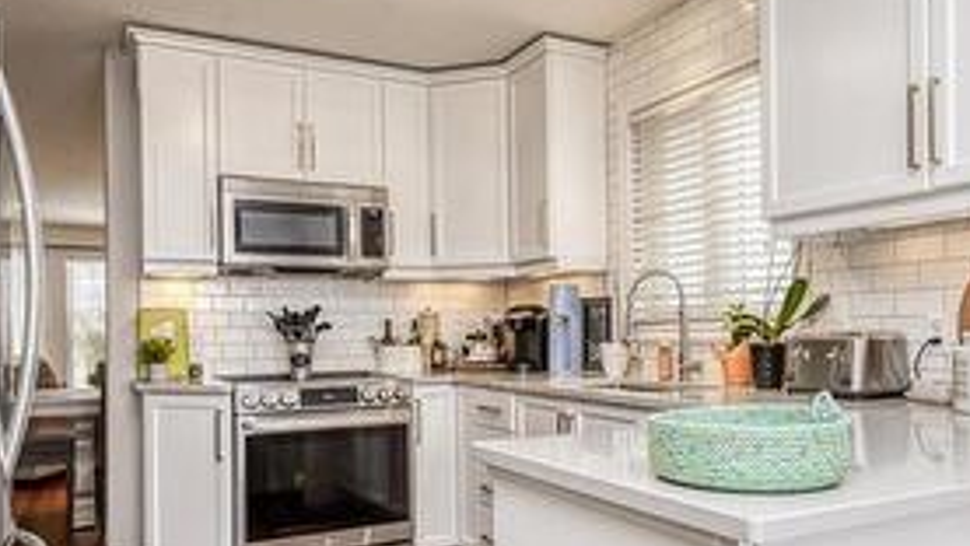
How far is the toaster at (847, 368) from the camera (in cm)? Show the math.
Endpoints: (785, 365), (911, 365)
Physical size ≈ 33.6 cm
Apparent size = 911 − 785 = 126 px
Focal length ≈ 770 px
Depth = focal length × physical size ÷ apparent size = 770 × 33.6 ÷ 126 = 205.3 cm
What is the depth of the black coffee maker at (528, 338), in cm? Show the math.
Endpoints: (526, 304), (526, 373)
Physical size ≈ 32.8 cm
Apparent size = 373 − 304 = 69 px
Depth = focal length × physical size ÷ apparent size = 770 × 32.8 ÷ 69 = 366.0 cm
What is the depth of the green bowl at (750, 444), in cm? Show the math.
Endpoints: (647, 459), (854, 438)
Physical size ≈ 25.6 cm
Apparent size = √((854 − 647)² + (459 − 438)²) = 208 px
Depth = focal length × physical size ÷ apparent size = 770 × 25.6 ÷ 208 = 94.8 cm
